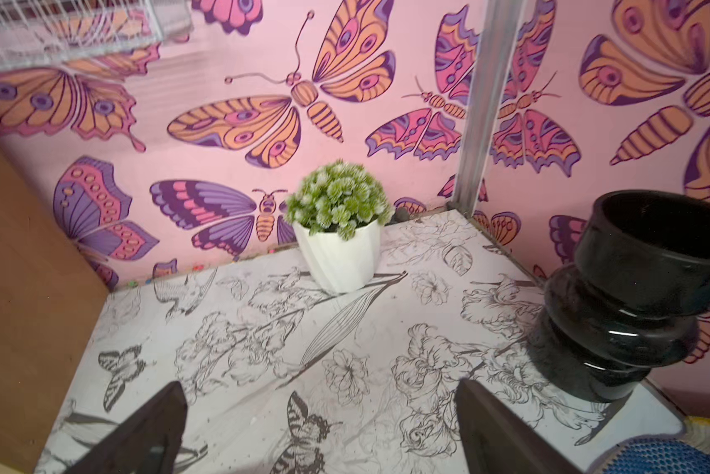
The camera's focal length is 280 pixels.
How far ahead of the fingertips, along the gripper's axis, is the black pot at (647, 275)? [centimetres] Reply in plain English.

Depth-wise, along the approach, the black pot lies in front of the fingers by 11.1 cm.

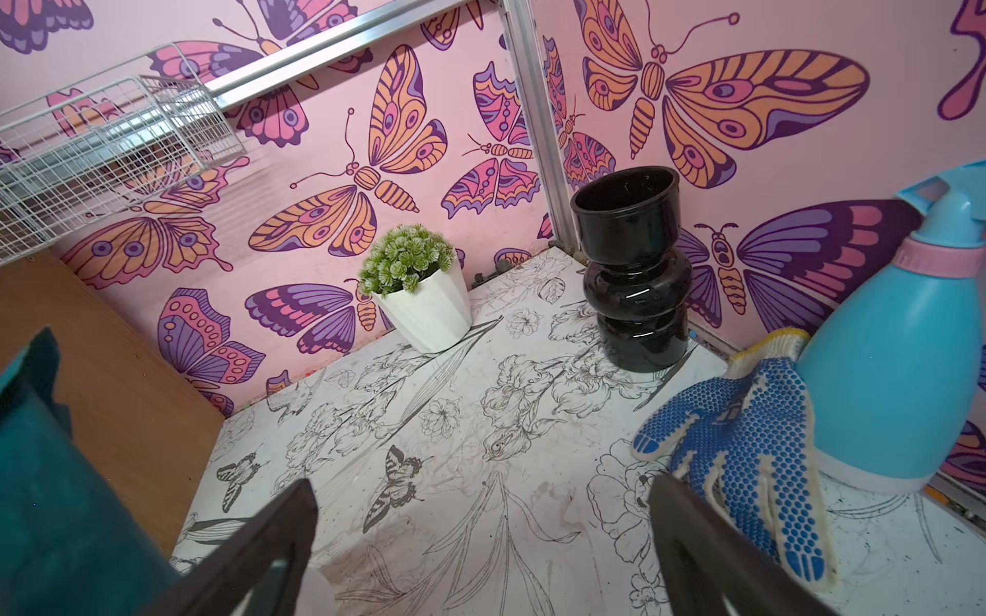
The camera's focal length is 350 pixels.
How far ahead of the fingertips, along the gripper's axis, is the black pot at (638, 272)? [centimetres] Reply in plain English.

Depth-wise, along the approach, the black pot at (638, 272) lies in front of the fingers by 23.9 cm.

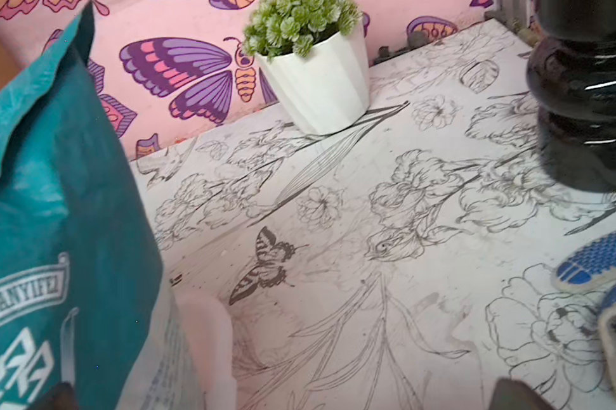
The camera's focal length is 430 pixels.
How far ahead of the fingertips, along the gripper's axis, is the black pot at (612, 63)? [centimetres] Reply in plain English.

Depth-wise, along the approach, the black pot lies in front of the fingers by 23.7 cm.

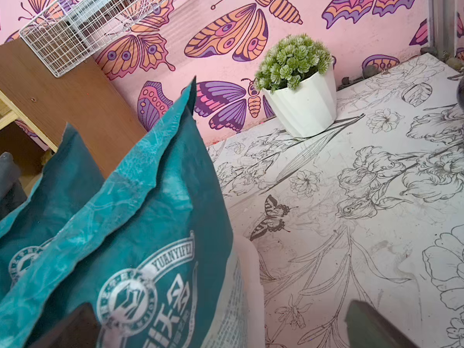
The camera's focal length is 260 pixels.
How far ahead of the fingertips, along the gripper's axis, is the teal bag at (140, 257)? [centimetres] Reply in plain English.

Depth-wise, along the approach, the teal bag at (140, 257) lies in front of the fingers by 3.1 cm.

